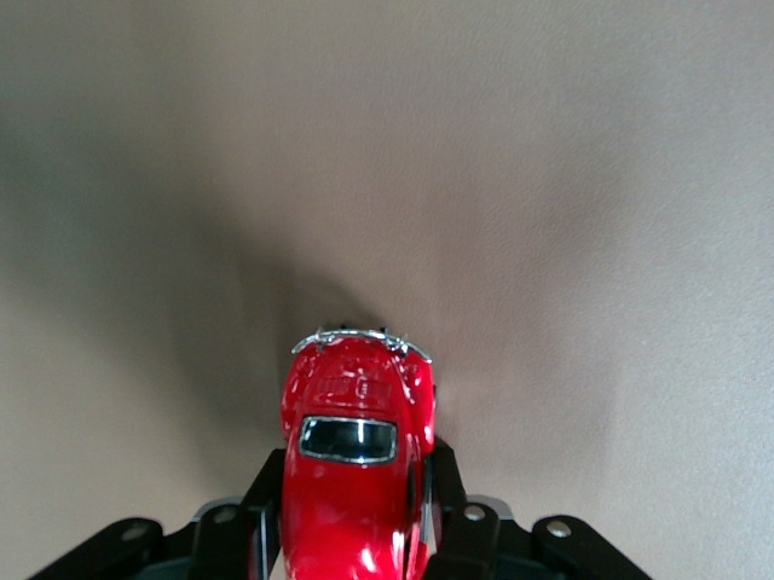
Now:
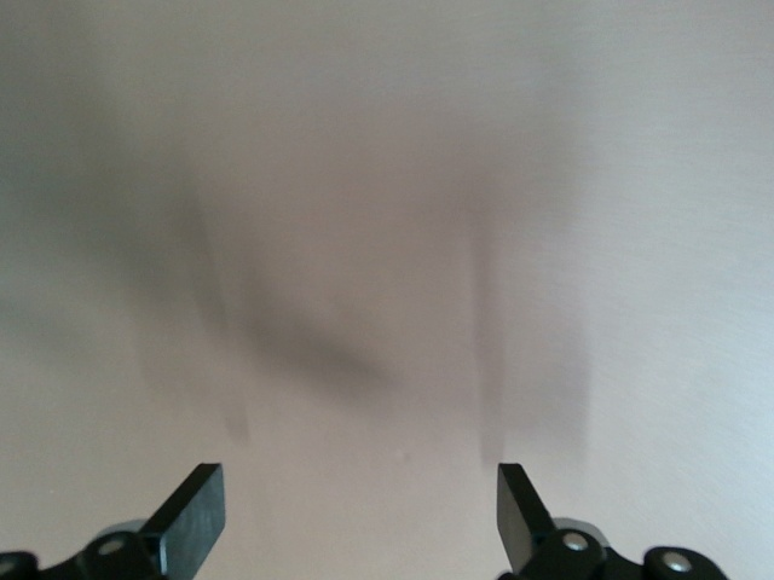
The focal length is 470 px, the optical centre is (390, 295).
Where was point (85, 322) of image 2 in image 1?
[110, 113]
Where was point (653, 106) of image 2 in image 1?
out of view
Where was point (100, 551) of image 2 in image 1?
on the gripper
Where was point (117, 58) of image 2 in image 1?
out of view
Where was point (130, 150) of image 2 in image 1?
out of view
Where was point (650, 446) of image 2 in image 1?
out of view
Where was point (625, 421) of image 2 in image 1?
[748, 260]
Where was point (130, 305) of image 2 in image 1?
[163, 91]
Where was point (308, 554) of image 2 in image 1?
hidden
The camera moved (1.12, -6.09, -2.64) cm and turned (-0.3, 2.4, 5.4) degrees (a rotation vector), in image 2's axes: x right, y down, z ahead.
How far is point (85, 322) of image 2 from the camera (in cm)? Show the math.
Match in image 1: (110, 113)
Lens distortion: small
Without the rotation = (110, 113) rotated by (0.3, -2.4, -5.4) degrees = (65, 134)
Disparity in y = 134 − 322 = -188 px
Pixels from centre = 134 − 295 = -161 px
Depth = (focal length × move down − pixels from centre × move ahead) / disparity = (470 × (-6.09) − (-161) × (-2.64)) / (-188) = (-2862.3 − 425.04) / (-188) = -3287.34 / (-188) = 17.5 cm
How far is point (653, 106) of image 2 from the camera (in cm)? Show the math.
Match in image 1: out of view, so can't triangulate
Depth by eye ≈ 12.6 cm
